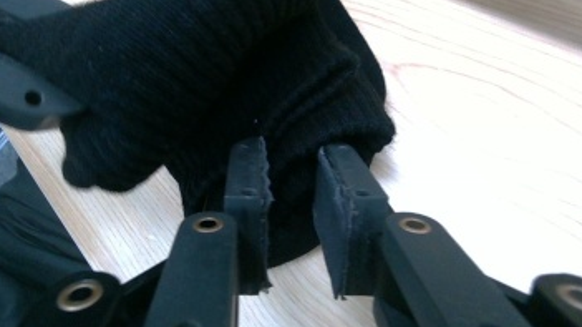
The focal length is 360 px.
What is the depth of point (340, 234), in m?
0.073
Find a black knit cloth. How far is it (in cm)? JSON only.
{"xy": [221, 57], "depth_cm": 7.5}
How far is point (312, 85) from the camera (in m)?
0.088
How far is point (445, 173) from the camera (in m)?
0.111
